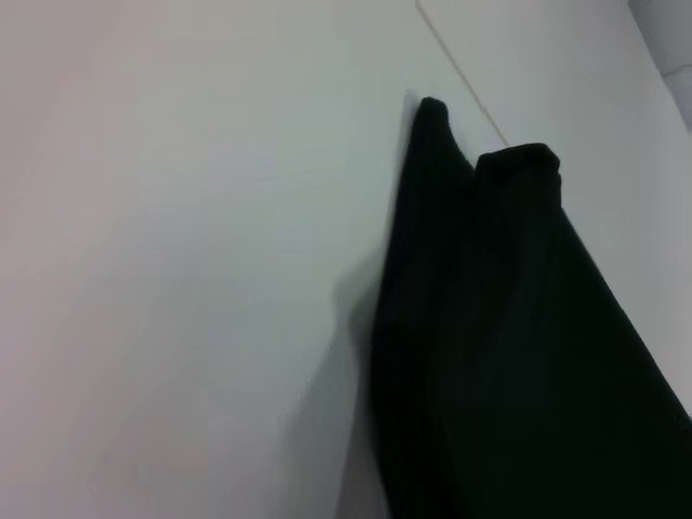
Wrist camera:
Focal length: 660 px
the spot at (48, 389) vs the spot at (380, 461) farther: spot at (380, 461)
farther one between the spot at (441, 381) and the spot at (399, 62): spot at (399, 62)
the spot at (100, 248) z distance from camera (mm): 146
